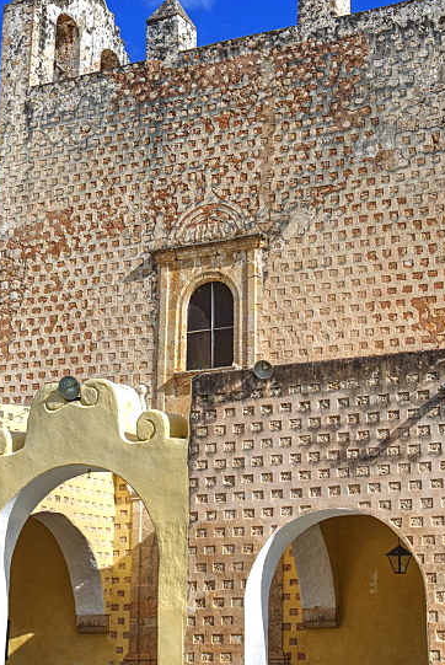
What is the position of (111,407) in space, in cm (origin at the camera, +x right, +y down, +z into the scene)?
(-122, 82, 1363)

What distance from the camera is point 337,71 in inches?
682

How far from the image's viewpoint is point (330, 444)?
1250 centimetres

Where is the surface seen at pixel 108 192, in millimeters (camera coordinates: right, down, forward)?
(-1735, -2143, 18734)

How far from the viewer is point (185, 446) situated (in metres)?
13.3

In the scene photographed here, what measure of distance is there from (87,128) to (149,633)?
7.75 metres

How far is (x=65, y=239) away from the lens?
61.9 feet

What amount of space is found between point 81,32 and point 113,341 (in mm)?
6138

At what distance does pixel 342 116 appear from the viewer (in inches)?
675

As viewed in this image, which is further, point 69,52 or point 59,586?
point 69,52

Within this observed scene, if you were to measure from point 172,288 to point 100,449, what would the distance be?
4.74m

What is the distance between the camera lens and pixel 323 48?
17.5 metres

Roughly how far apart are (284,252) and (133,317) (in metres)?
2.54

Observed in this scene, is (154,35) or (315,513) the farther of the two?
(154,35)

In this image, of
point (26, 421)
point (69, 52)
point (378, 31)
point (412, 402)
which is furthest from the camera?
point (69, 52)

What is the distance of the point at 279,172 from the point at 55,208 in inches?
149

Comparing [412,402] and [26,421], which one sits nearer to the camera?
[412,402]

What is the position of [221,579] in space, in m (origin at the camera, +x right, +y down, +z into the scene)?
(0.00, 2.54, 12.71)

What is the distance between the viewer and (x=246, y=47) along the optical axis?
59.5 feet

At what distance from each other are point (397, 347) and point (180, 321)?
336cm

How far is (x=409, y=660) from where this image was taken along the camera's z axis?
49.0ft

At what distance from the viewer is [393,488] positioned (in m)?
12.1

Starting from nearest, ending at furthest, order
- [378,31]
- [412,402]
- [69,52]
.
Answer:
[412,402] → [378,31] → [69,52]
